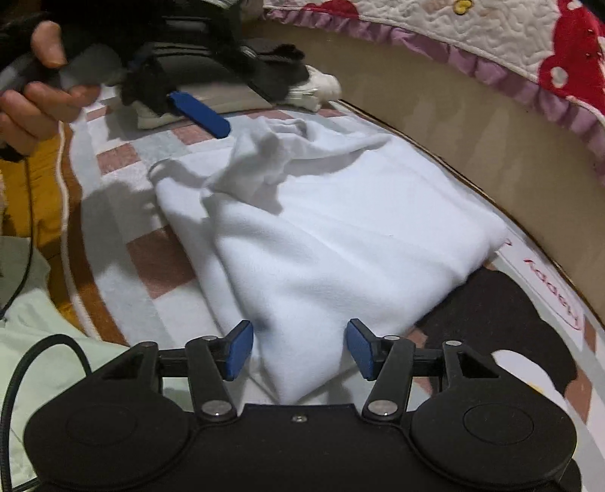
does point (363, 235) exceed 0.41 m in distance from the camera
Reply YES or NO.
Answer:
NO.
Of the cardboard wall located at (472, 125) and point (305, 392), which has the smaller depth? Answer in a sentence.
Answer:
The nearer to the camera, of the cardboard wall located at (472, 125) and point (305, 392), is point (305, 392).
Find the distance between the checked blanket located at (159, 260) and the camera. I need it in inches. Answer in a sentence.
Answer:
The checked blanket located at (159, 260) has a depth from the camera of 9 in.
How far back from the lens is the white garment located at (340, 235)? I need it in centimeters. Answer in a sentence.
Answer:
Measured from the camera, the white garment located at (340, 235) is 19 cm away.
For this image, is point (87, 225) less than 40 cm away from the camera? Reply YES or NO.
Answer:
YES.
